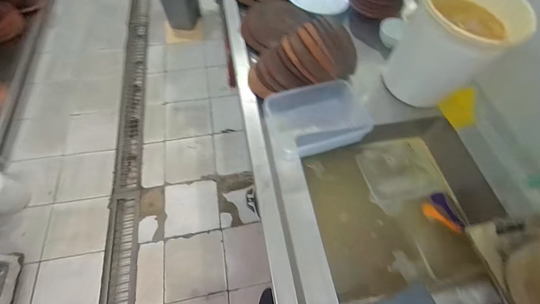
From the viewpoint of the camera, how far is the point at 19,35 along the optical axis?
5.572 ft

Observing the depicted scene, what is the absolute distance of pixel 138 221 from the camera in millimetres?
1357

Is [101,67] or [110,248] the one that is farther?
[101,67]

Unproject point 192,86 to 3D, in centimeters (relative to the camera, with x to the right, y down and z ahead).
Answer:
(-57.5, -48.7, 183.3)

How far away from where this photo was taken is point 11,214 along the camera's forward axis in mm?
1339

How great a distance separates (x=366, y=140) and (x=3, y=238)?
1.847m

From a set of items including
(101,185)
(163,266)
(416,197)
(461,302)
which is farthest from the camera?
(101,185)

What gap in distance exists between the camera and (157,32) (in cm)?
197.8

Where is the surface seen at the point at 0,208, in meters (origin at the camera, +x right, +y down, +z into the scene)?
(-1.432, 0.299, 1.320)

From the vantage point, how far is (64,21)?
1874mm

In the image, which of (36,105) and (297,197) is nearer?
(297,197)

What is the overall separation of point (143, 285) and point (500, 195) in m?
1.457

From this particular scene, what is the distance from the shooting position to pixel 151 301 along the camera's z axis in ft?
3.891

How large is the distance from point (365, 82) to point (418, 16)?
278 millimetres

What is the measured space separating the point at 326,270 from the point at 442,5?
0.729 metres

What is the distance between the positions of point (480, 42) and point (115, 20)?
236.8 centimetres

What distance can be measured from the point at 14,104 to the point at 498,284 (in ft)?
7.815

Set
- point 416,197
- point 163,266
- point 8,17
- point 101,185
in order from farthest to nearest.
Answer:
point 8,17 → point 101,185 → point 163,266 → point 416,197

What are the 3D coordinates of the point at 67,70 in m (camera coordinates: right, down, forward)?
(-1.502, -0.602, 1.839)

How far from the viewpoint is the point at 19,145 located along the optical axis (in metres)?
1.580

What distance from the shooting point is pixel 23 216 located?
1.353m

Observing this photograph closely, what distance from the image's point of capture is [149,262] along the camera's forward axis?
4.130ft
